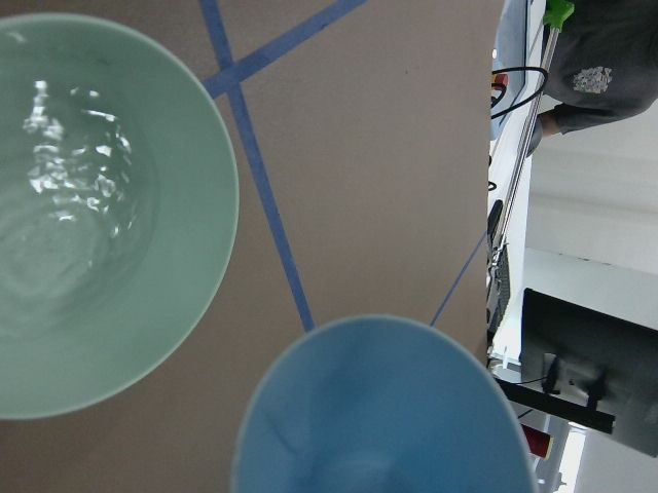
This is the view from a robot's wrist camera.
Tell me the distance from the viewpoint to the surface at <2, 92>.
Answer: 15.3 centimeters
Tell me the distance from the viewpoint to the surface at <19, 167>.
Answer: 16.3 centimeters
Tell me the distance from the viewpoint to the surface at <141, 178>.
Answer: 19.7 centimeters
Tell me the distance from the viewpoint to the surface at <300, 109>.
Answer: 28.5 centimeters
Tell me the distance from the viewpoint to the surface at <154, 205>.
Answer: 20.1 centimeters
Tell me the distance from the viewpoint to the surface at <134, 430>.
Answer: 23.4 centimeters
